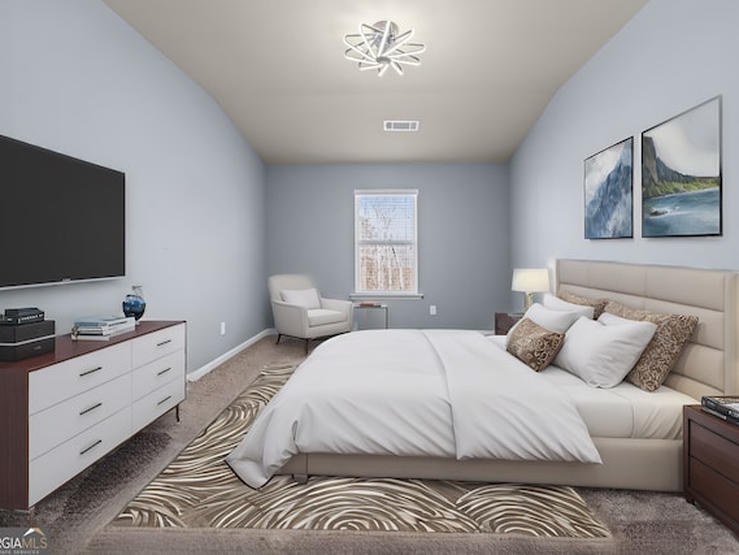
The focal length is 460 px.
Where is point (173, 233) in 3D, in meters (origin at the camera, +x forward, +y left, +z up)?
(3.86, 1.64, 0.37)

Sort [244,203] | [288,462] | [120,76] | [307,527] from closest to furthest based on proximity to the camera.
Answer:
1. [307,527]
2. [288,462]
3. [120,76]
4. [244,203]

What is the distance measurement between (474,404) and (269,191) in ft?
16.8

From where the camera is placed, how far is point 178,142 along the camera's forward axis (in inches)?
156

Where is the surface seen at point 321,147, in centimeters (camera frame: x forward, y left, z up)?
(590, 62, 168)

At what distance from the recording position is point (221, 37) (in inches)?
139

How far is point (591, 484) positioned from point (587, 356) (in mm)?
653

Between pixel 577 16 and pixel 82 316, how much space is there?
12.6 feet

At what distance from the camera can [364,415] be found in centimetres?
220

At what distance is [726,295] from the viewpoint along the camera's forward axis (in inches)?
83.8

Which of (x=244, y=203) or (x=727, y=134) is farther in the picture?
(x=244, y=203)

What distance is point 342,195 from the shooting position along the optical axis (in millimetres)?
6466

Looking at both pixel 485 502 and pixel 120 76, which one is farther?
pixel 120 76

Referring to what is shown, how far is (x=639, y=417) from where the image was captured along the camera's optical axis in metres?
2.15

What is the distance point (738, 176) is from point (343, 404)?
7.32 feet

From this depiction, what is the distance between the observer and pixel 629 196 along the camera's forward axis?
124 inches

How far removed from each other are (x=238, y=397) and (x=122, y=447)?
3.30ft

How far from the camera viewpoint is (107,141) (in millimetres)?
3031

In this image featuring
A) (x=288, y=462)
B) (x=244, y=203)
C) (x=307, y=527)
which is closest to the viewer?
(x=307, y=527)

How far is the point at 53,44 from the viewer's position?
255cm

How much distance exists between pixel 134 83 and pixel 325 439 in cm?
287

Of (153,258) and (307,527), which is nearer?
(307,527)

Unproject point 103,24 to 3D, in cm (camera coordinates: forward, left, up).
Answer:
(299, 172, 164)
